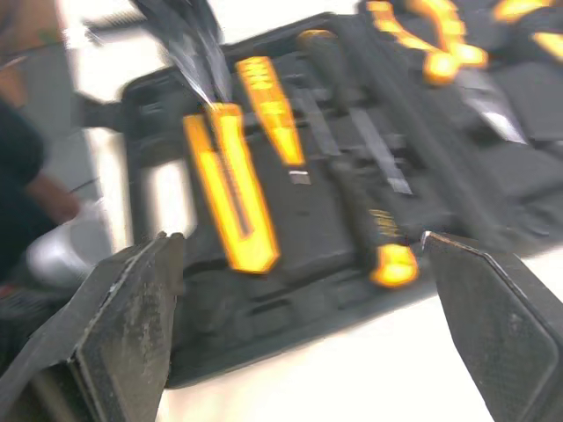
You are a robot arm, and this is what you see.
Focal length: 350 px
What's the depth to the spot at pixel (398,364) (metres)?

0.171 metres

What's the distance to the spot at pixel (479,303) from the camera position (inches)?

2.9 inches

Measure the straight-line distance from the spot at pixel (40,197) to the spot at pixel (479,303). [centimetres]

100.6 centimetres

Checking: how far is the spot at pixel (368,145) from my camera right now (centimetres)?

21.9 centimetres

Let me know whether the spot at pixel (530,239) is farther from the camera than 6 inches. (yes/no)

yes

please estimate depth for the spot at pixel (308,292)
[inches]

7.3 inches

